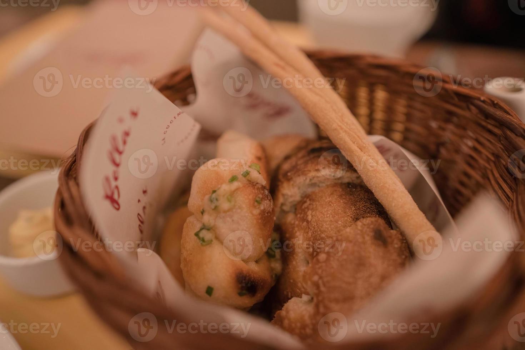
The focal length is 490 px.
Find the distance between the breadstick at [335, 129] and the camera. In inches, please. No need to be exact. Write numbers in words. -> nine inches
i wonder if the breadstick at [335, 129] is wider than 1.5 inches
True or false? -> false
